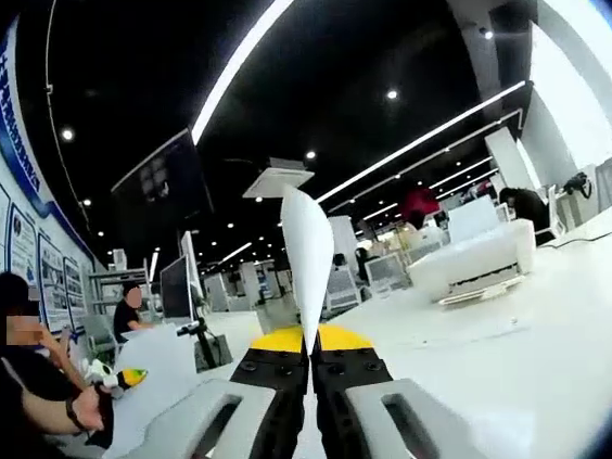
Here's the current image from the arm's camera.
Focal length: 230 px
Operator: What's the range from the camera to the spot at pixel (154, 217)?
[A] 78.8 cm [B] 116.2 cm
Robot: A
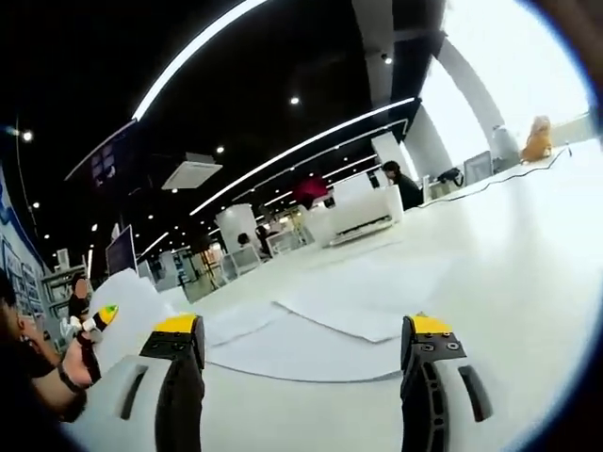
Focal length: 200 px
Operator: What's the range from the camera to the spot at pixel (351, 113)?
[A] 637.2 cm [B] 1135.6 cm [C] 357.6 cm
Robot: C
